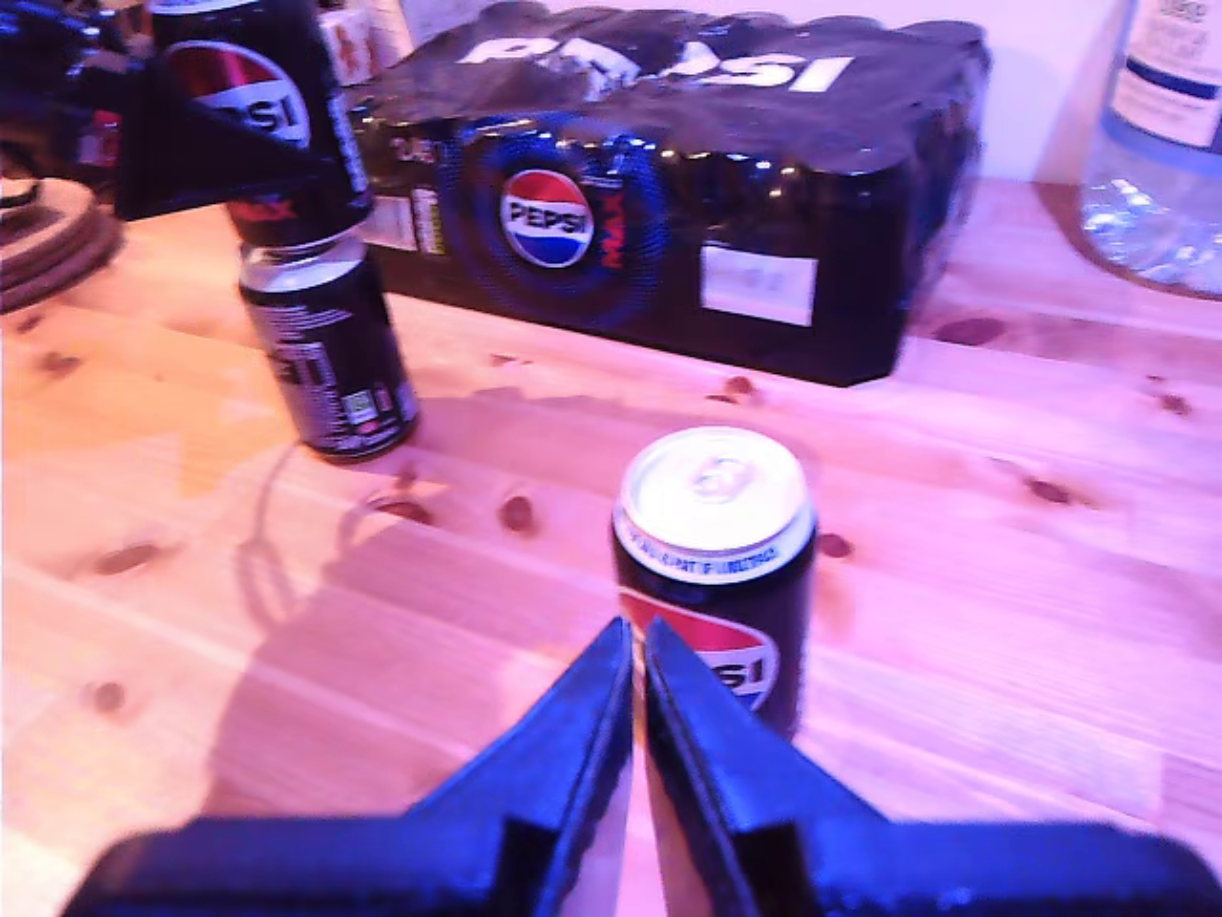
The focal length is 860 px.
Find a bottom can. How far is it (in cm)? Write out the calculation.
Position in the image: (715, 514)
Edges: (618, 570), (810, 586)
Size in pixels = √((810 − 618)² + (586 − 570)²) = 193 px
Physical size ≈ 5.7 cm
Distance from the camera = focal length × physical size / size in pixels = 860 × 5.7 / 193 = 25.4 cm
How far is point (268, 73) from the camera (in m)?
0.34
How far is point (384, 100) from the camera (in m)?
0.54
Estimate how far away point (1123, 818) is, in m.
0.29
